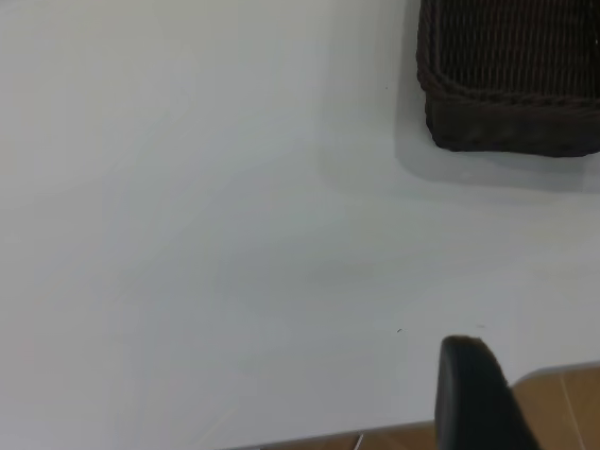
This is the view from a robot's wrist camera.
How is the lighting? Soft and rather dim
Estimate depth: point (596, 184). 52.3 centimetres
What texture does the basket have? Woven, with ridges
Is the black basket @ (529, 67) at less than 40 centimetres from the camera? No
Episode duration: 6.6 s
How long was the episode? 6.6 s
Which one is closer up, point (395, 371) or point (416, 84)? Point (395, 371)
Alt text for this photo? A dark woven basket sits at the corner of a mostly empty white table, seen from above.
